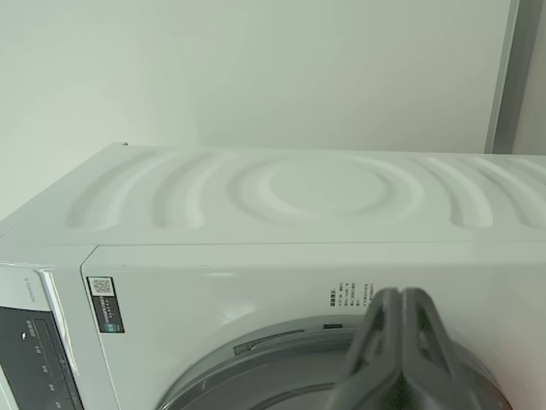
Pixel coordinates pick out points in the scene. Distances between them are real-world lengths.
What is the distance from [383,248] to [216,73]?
2.022 ft

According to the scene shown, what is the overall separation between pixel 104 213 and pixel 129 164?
19.2cm

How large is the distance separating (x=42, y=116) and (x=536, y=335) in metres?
0.966

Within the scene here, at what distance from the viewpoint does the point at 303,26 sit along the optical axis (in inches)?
37.64

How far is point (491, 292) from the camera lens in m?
0.464

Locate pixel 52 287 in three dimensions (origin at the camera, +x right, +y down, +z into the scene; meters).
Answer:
(-0.204, 0.080, 0.496)

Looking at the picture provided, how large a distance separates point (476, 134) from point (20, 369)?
890mm

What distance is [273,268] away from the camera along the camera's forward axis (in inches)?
18.96

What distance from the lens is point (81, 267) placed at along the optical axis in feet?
1.608

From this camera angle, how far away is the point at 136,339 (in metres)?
0.511

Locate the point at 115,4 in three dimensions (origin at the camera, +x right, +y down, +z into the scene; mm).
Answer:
(-263, -340, 975)

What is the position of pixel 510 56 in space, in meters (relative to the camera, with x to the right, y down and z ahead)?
(0.475, -0.307, 0.952)

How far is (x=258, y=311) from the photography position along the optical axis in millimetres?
492

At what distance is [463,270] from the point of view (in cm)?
46.1

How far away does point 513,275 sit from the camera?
17.99 inches

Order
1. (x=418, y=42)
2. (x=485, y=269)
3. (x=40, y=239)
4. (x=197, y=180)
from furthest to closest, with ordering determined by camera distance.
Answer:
(x=418, y=42)
(x=197, y=180)
(x=40, y=239)
(x=485, y=269)

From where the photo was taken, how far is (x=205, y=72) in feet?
3.275

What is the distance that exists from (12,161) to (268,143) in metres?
0.498

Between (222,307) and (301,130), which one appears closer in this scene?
(222,307)

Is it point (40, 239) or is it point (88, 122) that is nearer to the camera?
point (40, 239)

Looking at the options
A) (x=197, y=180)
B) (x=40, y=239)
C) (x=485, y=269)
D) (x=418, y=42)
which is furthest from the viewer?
(x=418, y=42)

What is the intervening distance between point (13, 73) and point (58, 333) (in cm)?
67.5

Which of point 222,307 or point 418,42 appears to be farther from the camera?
point 418,42
